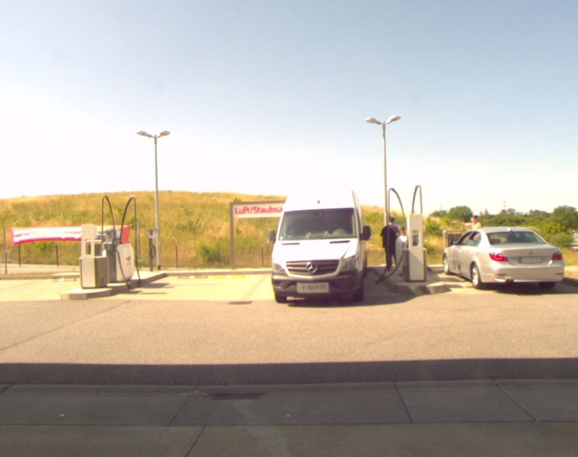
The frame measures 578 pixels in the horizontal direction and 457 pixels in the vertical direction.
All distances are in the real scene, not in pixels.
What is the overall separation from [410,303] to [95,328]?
6.46 meters

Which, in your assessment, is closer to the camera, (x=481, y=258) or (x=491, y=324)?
(x=491, y=324)

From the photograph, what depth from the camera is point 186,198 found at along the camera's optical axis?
178 ft

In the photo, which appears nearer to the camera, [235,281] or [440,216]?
[235,281]

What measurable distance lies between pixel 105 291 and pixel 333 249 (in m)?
6.34

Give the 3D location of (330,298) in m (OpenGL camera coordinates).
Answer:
(0.86, -1.42, -9.68)

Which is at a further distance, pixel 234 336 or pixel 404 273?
pixel 404 273

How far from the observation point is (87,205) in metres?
49.6

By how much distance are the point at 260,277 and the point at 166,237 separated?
2564 cm

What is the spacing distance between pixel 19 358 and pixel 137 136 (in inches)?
460

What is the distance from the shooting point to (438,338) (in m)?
7.20

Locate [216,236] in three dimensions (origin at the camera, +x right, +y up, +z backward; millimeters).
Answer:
(-6074, -665, -41290)

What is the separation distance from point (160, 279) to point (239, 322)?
7.47 meters

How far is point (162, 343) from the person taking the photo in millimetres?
7529

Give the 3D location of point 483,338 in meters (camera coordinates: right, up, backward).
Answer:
(2.91, -1.63, -7.11)

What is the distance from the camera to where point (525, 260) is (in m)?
10.5

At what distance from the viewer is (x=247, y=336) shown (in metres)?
7.92

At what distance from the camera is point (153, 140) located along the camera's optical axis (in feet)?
57.3

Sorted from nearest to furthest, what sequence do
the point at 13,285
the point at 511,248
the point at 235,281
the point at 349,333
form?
1. the point at 349,333
2. the point at 511,248
3. the point at 235,281
4. the point at 13,285

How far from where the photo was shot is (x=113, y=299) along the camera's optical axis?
12.1 metres

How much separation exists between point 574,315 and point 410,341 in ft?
12.4

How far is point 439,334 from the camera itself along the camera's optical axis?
292 inches

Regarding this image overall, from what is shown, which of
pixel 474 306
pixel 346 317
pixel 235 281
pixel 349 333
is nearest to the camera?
pixel 349 333
